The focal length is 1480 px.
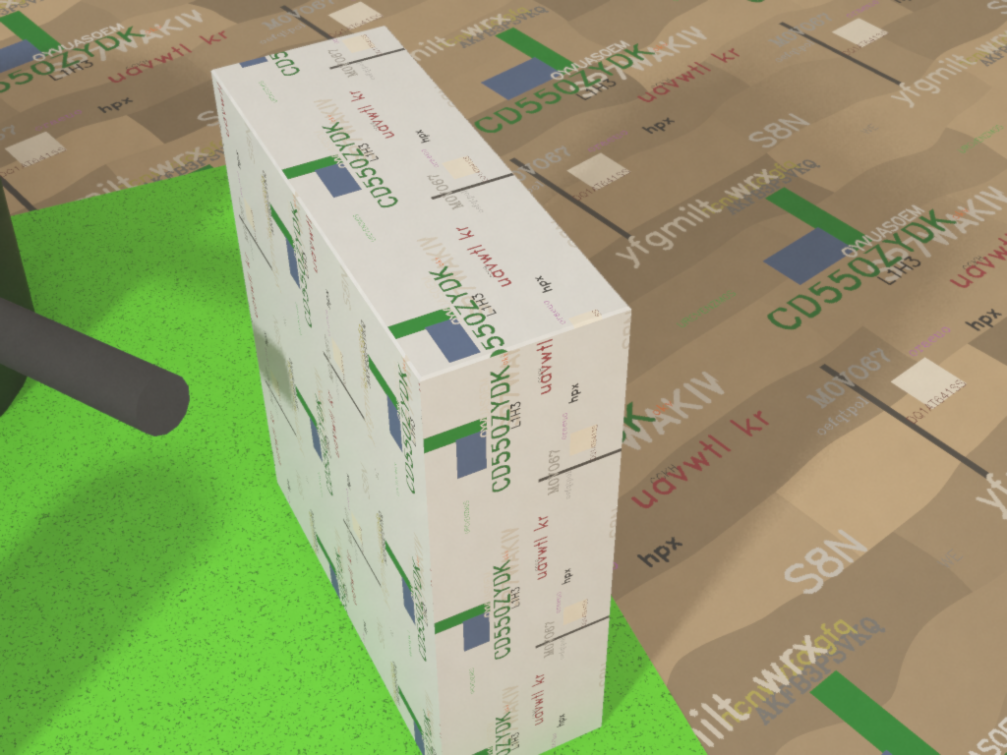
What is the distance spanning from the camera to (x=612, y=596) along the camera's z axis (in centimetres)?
59.4

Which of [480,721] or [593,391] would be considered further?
[480,721]

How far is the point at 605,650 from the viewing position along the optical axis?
1.692 feet

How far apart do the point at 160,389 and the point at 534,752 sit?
0.19 metres

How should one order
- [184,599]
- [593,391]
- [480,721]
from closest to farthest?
[593,391]
[480,721]
[184,599]

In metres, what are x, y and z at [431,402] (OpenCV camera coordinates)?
(-0.019, 0.007, 0.395)

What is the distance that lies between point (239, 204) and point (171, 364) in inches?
7.40

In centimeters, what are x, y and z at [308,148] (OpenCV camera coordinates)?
(-6.1, -7.2, 46.3)

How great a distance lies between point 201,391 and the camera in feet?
2.23

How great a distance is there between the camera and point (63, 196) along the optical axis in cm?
79.1

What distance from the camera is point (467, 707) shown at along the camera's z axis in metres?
0.50

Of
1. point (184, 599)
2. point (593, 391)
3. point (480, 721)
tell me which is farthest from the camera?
point (184, 599)

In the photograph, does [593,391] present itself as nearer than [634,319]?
Yes

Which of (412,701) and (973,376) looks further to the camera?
(973,376)

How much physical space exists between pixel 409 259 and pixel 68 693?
0.815 feet

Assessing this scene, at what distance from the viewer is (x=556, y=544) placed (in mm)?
462

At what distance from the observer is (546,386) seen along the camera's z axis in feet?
1.35

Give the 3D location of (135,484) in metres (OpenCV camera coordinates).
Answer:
(-0.159, 0.046, 0.639)

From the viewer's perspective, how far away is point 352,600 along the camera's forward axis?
1.865 feet

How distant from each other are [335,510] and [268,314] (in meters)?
0.08

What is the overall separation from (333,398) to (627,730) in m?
0.17

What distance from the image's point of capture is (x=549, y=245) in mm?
428

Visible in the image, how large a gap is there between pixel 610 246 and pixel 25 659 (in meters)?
0.35
